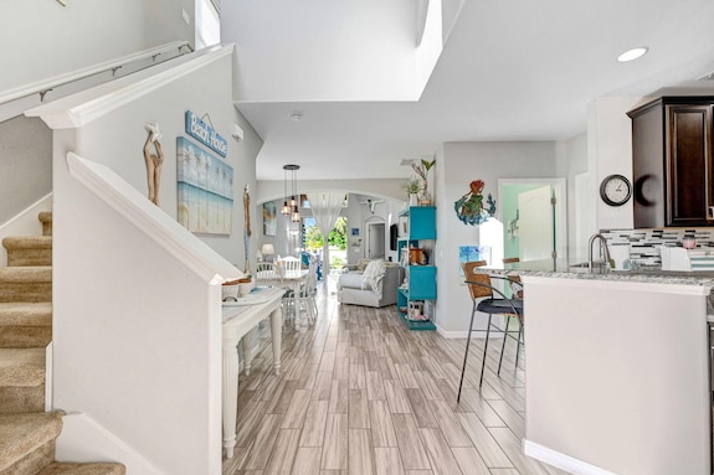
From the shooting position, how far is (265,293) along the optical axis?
311 cm

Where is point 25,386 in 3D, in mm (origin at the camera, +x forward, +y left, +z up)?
(1369, 1314, -591)

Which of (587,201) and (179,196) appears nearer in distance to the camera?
(179,196)

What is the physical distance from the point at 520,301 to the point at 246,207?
2.86 metres

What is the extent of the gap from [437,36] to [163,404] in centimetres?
292

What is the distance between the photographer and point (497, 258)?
4990mm

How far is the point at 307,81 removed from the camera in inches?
140

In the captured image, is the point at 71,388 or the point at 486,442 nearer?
the point at 71,388

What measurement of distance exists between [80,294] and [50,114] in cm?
74

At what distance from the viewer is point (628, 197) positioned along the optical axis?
139 inches

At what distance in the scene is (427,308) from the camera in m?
5.57

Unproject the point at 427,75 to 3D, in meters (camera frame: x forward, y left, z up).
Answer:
(3.12, -0.59, 1.37)

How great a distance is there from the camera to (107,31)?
319 cm

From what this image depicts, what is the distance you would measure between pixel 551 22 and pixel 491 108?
4.71 feet

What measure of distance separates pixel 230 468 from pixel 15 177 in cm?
231

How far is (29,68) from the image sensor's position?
240 centimetres

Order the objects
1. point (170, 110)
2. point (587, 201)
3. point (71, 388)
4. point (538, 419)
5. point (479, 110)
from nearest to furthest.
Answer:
point (71, 388) → point (538, 419) → point (170, 110) → point (479, 110) → point (587, 201)

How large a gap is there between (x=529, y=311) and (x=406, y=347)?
2.38m

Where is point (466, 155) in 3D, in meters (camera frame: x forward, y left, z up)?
(4.94, -1.45, 1.09)

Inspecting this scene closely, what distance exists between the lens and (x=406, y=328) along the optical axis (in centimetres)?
537

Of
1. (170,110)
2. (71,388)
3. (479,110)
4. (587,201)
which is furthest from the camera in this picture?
(587,201)

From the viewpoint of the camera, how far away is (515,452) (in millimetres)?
2097

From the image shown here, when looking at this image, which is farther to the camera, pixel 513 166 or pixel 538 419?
pixel 513 166
